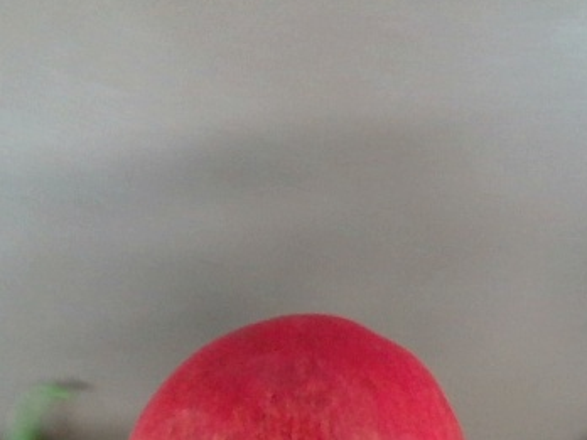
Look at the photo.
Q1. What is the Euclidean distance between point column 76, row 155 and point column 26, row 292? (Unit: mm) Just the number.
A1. 94

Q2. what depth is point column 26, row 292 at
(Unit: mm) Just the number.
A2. 410

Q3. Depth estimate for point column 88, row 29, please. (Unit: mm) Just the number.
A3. 372

